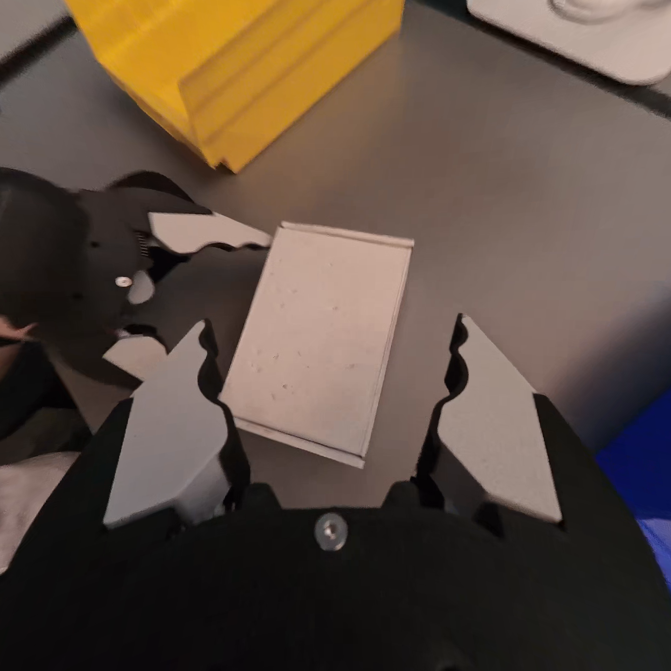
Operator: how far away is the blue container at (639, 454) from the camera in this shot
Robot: 16.2 centimeters.
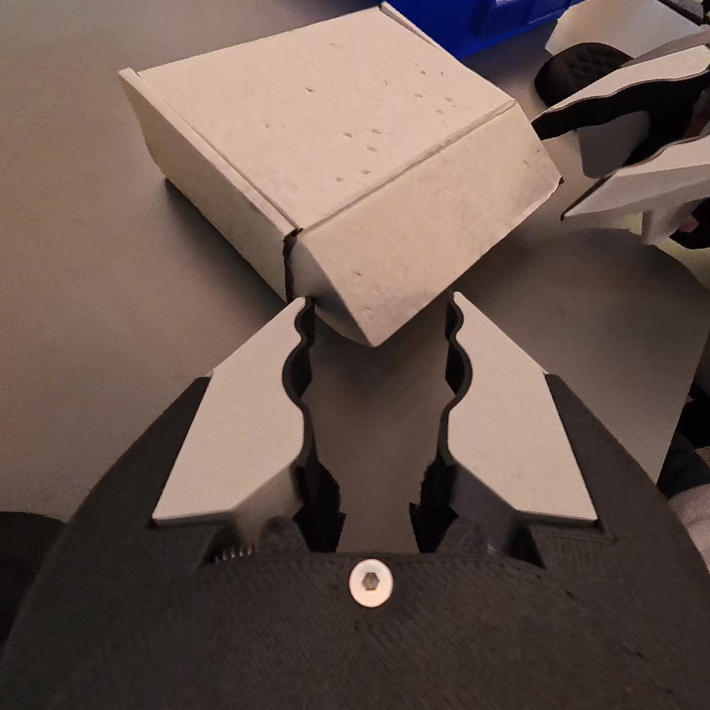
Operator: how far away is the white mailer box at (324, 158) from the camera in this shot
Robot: 14.5 centimeters.
